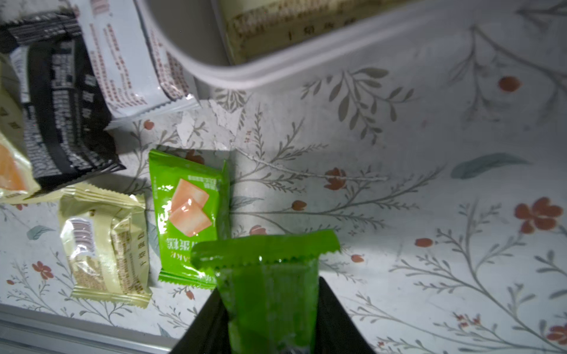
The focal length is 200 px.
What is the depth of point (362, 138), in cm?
10.0
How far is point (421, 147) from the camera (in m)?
0.097
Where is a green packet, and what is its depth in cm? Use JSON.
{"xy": [190, 186], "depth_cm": 10.6}
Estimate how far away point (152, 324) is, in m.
0.169
